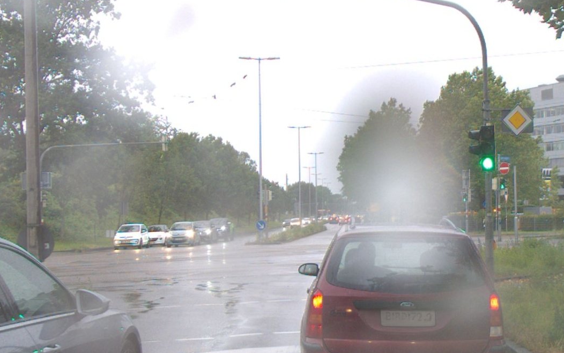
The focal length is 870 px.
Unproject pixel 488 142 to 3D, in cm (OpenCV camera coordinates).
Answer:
(386, -61, 1592)

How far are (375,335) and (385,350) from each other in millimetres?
130

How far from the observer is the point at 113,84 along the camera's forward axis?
65107mm

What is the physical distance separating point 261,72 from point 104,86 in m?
18.7

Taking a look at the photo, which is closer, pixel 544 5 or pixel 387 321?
pixel 387 321

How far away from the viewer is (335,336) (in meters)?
6.40

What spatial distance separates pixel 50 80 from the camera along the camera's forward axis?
65.7 metres

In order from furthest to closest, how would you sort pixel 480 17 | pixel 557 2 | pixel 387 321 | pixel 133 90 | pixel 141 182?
pixel 141 182, pixel 133 90, pixel 480 17, pixel 557 2, pixel 387 321

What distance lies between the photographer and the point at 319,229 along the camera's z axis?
650 cm

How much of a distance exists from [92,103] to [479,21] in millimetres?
53883

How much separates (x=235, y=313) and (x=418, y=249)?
56.8 inches

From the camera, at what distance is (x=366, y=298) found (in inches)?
250

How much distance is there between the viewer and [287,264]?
647cm

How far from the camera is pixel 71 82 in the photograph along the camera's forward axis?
2477 inches

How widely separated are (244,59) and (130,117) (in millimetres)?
20925

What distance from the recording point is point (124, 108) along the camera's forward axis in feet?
227

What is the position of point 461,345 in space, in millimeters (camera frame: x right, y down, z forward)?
(1338, 1200, 6317)

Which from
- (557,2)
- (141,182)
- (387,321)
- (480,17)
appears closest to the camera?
(387,321)

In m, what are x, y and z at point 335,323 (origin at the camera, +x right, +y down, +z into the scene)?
(0.40, 1.04, 6.37)

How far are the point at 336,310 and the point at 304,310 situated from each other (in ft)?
0.79

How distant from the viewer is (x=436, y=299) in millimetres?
6333

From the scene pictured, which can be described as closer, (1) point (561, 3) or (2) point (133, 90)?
(1) point (561, 3)

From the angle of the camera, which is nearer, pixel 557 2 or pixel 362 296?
pixel 362 296
